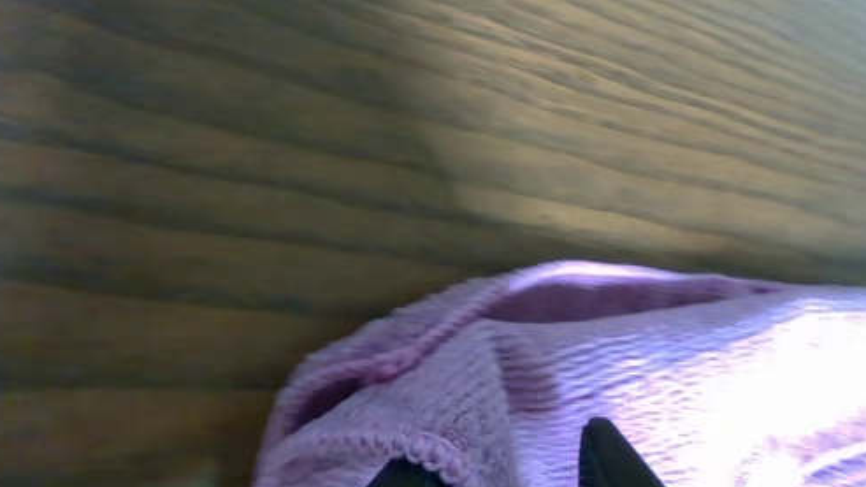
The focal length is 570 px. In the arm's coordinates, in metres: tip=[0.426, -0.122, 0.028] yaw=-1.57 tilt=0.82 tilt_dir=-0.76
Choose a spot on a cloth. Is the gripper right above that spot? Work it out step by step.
Cloth: at (787, 394)
Spot straight below the gripper: (409, 411)
Error right in the image ≈ 0.119 m
Error up in the image ≈ -0.004 m
Image right, in the arm's axes = (cos(yaw), sin(yaw)) = (cos(-1.57), sin(-1.57)) = (0.001, -1.000)
Image up, in the arm's axes = (-sin(yaw), cos(yaw)) = (1.000, 0.001)
Move = error right × image right + error up × image up = 0.119 × (0.001, -1.000) + (-0.004) × (1.000, 0.001) = (-0.004, -0.119) m
Target = tip + move = (0.426, -0.122) + (-0.004, -0.119) = (0.422, -0.241) m
Distance to move = √((-0.004)² + (-0.119)²) = 0.119 m
Lined up (within 0.02 m)? 0.119 ≥ 0.02, so no
